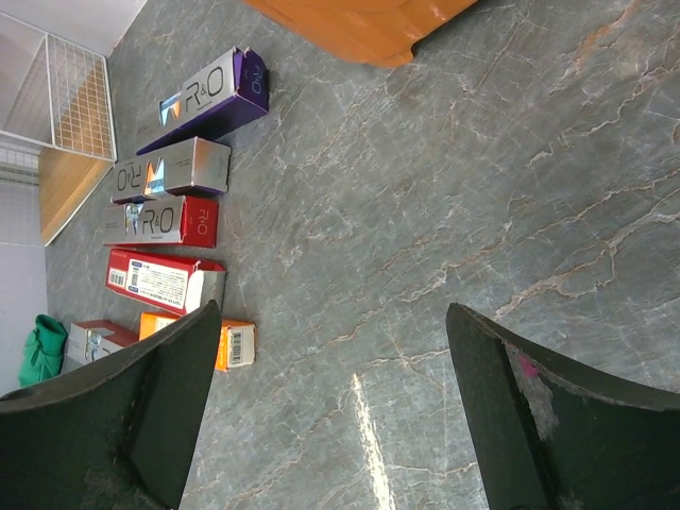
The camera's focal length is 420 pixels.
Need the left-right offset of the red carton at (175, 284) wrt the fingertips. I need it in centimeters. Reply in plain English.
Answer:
15.5 cm to the left, approximately.
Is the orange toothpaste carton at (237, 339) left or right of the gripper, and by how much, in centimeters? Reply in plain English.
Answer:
About 8.6 cm to the left, I think.
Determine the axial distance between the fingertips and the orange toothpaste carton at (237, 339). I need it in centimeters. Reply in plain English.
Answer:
Still 10.0 cm.
